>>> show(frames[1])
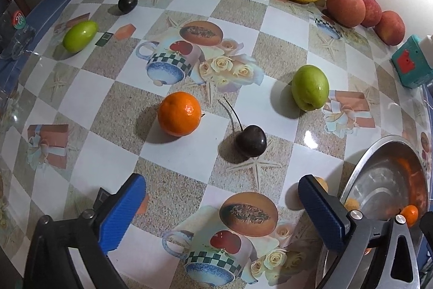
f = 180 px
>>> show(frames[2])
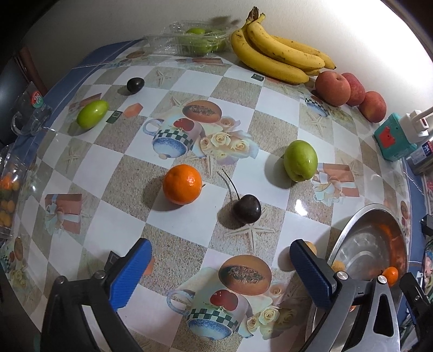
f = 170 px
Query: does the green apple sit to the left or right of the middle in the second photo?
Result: right
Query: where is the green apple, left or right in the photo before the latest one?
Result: right
